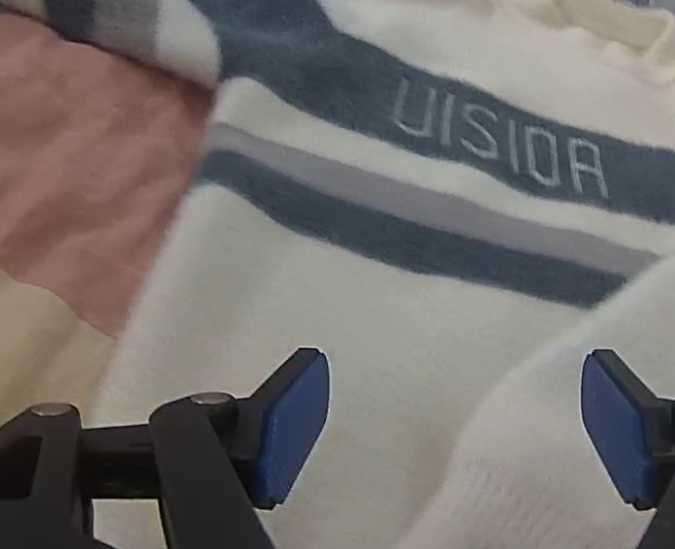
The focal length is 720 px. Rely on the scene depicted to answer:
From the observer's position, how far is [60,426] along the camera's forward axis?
0.096m

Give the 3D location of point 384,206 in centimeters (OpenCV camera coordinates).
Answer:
(2.1, -3.0, 32.0)

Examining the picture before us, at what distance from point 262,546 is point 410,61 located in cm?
38.7

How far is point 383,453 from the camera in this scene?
0.766 ft

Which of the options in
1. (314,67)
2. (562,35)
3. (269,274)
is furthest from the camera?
(562,35)

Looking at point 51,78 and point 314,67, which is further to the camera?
point 314,67

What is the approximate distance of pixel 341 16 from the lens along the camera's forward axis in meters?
0.420

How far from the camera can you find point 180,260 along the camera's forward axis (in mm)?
252

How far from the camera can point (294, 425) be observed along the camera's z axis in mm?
118

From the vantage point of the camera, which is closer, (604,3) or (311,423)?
(311,423)

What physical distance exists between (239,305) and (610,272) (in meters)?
0.179

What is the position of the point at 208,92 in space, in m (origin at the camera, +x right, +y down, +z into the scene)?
(-0.069, -0.093, 0.367)

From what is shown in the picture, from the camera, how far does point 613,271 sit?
32.8 centimetres

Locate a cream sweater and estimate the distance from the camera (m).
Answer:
(459,179), 0.352 m

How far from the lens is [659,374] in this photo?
27.0 cm

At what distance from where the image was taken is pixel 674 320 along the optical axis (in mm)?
286

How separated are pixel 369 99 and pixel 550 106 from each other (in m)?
0.135

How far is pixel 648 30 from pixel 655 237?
29.3cm
